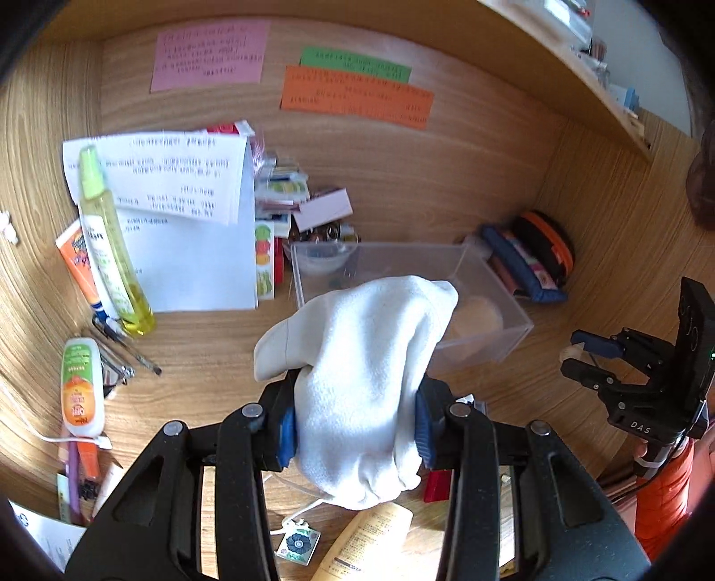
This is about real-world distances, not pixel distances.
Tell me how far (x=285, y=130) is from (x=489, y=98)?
32.3cm

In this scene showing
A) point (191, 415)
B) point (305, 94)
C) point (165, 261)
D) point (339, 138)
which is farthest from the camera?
point (339, 138)

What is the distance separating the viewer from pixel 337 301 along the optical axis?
96 millimetres

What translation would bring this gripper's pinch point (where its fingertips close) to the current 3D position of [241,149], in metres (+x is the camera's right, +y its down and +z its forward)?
(-0.079, -0.130, 0.026)

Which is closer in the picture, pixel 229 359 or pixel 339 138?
pixel 229 359

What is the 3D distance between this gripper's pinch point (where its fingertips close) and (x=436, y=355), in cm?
12.7

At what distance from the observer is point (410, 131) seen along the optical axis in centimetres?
34.7

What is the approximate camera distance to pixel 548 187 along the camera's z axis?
1.476ft

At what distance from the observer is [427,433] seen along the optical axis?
7.2 cm

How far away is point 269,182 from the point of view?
10.37 inches

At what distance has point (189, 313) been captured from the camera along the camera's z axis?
0.931ft

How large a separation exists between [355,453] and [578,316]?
54.4 cm

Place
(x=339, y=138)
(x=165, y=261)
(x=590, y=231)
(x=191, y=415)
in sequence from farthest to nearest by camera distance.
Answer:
(x=590, y=231)
(x=339, y=138)
(x=165, y=261)
(x=191, y=415)

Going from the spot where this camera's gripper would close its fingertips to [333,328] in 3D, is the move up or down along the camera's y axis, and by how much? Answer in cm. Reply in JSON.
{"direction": "up", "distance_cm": 2.2}

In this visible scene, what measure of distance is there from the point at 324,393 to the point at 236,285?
243 mm

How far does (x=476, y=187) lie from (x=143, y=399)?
571mm

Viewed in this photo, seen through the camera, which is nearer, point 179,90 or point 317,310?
point 317,310

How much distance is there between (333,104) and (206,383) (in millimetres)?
356

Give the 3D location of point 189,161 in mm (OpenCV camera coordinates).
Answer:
(-121, -93, 155)

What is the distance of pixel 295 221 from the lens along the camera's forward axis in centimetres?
32.5

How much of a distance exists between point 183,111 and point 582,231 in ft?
2.201

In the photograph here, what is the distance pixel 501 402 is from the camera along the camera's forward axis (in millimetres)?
267

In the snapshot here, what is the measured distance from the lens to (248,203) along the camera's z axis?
22.7 cm

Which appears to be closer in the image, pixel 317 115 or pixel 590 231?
pixel 317 115

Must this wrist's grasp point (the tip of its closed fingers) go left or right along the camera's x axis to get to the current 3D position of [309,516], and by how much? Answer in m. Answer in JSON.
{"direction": "left", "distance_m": 0.036}

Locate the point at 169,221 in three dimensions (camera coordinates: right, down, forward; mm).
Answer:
(-182, -66, 215)

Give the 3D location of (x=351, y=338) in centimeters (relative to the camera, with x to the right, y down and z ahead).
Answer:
(-0.2, 1.6, 8.8)
